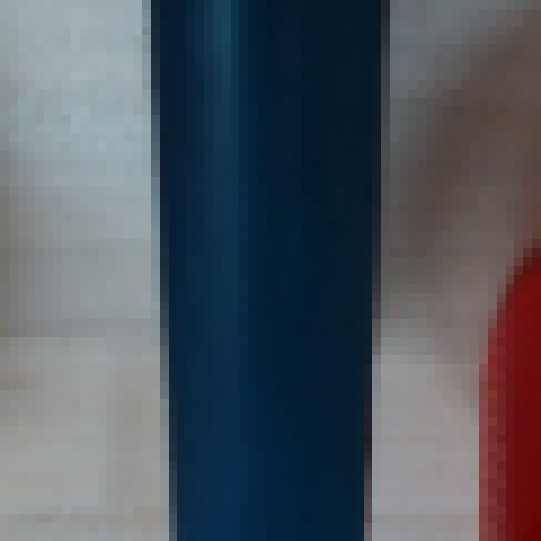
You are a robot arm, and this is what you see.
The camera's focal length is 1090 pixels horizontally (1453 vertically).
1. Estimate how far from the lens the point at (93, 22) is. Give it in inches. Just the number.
8.8
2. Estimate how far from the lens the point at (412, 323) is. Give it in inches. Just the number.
9.4
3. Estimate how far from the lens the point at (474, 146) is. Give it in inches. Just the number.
8.7
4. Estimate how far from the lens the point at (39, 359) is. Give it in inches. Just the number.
10.0
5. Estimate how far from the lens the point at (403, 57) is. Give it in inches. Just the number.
8.5
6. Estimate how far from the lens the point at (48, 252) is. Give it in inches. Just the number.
9.6
